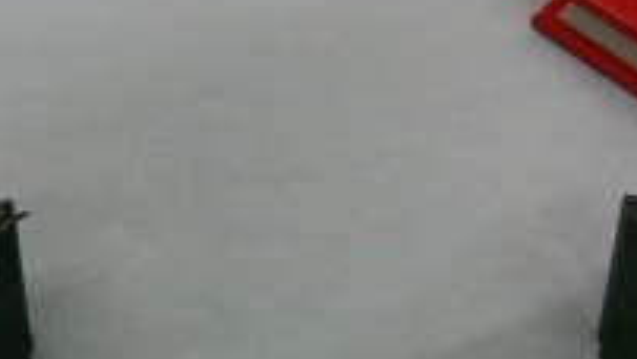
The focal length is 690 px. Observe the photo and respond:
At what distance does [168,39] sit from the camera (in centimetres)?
12.4

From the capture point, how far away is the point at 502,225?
4.37 inches

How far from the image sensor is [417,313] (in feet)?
0.338

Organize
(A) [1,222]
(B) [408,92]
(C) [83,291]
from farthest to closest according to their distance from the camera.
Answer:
(B) [408,92] → (C) [83,291] → (A) [1,222]

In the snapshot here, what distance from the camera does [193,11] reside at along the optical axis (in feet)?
0.418

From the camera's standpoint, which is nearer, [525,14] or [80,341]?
[80,341]

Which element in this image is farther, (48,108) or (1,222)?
(48,108)

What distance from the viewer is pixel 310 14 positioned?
12.9 centimetres

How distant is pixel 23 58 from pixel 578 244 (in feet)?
0.326

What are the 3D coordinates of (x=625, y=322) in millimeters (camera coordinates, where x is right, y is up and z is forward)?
(37, -17, 86)

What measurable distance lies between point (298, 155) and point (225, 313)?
0.096 feet

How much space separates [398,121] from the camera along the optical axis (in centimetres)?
11.9

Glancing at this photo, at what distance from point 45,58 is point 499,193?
8.2 cm

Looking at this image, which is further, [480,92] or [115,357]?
[480,92]

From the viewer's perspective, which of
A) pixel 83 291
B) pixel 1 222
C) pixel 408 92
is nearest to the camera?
pixel 1 222

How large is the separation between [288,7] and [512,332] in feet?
0.230

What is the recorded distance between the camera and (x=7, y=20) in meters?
0.123

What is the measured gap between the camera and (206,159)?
113 millimetres

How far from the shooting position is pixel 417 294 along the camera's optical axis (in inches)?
4.11

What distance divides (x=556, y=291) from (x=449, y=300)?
16 mm

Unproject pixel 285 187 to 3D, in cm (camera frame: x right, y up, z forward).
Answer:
(-0.6, -0.1, 11.1)

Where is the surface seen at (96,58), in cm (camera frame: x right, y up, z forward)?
(-4.0, 2.2, 12.1)
